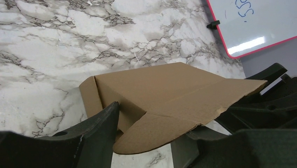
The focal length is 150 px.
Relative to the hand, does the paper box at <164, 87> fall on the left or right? right
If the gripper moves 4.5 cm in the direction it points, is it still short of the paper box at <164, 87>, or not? no
